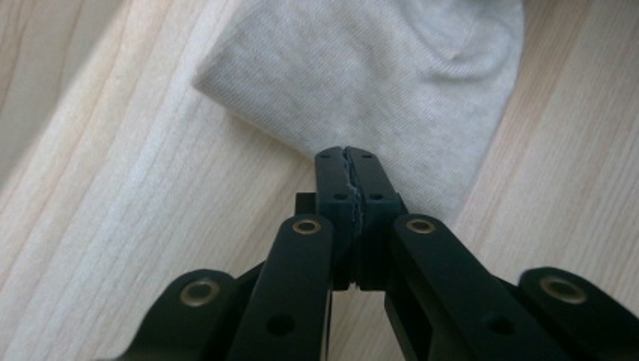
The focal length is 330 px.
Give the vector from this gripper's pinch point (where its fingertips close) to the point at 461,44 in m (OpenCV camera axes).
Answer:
(0.044, -0.042, 0.003)

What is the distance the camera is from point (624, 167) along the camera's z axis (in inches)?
4.58

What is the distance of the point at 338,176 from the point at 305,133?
0.021m

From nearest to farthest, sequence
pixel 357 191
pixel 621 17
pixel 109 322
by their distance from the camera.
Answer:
1. pixel 357 191
2. pixel 109 322
3. pixel 621 17

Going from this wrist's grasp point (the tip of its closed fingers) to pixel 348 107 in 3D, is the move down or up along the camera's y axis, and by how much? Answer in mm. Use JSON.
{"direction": "up", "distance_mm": 18}

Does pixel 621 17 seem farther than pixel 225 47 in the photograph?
Yes

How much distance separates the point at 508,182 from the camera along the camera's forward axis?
114 millimetres

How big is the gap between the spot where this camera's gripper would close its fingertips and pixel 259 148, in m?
0.026

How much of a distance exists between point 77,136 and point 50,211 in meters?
0.026

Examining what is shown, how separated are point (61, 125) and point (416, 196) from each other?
120 millimetres

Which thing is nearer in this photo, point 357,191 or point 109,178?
point 357,191

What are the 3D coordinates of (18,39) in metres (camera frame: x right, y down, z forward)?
(-0.104, -0.049, 0.113)

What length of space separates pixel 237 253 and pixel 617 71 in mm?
152

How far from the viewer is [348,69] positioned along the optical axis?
10.1 centimetres

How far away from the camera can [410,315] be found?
6.9 centimetres

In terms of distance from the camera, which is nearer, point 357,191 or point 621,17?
point 357,191

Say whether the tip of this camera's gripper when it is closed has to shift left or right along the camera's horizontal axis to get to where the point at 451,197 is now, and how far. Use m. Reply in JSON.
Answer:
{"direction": "right", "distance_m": 0.038}

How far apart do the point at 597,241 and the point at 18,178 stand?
0.646 feet

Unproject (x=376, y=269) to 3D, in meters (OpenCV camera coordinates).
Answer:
(0.014, 0.022, 0.080)

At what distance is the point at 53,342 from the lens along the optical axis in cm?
10.1

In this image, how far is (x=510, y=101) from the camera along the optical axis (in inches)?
4.62

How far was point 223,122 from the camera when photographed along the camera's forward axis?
0.368 ft

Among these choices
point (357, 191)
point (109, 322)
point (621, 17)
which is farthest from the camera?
point (621, 17)

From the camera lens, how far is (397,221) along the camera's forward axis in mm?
75

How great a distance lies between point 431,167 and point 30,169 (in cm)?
13.0

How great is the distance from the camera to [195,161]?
110mm

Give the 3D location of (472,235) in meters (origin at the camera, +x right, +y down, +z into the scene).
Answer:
(0.052, 0.019, 0.111)
